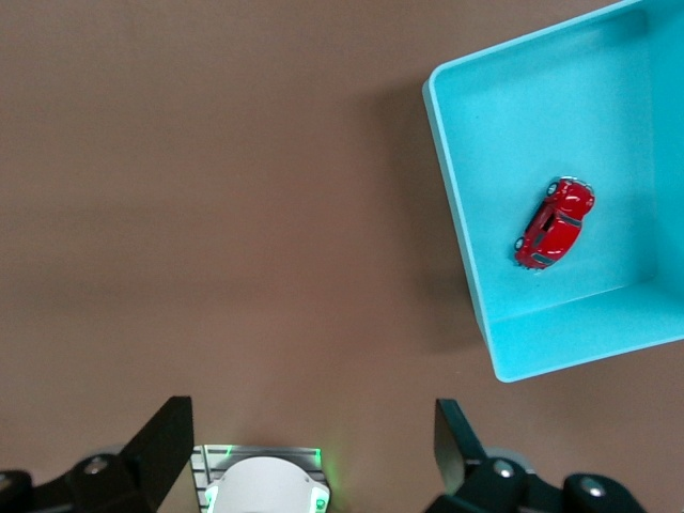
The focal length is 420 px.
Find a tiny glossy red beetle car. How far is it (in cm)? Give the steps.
Position in the image: (552, 232)
Opposite edges: (529, 268), (581, 181)
Span in pixels = √((581 - 529)² + (268 - 181)²) = 101 px
Actual span ≈ 10.7 cm
Depth = focal length · actual span / span in pixels = 420 · 10.7 / 101 = 44.5 cm
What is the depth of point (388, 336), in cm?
53.1
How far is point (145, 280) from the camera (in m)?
0.503
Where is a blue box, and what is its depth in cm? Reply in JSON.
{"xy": [578, 98], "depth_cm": 42.3}
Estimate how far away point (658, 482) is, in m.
0.625
